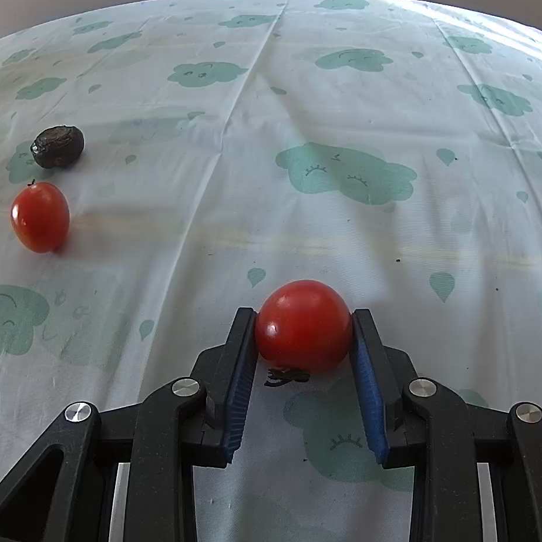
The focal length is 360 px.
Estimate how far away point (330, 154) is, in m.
0.193
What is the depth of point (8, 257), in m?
0.146
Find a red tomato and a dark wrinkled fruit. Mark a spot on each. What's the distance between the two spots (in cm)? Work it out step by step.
Red tomato: pixel (304, 322), depth ≈ 10.3 cm
Dark wrinkled fruit: pixel (56, 147), depth ≈ 17.6 cm
Difference in the image plane ≈ 16.4 cm
Depth difference = 17.6 - 10.3 = 7.3 cm
Distance = √(difference in the image plane² + depth difference²) = √(16.4² + 7.3²) = 18.0 cm
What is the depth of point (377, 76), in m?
0.255
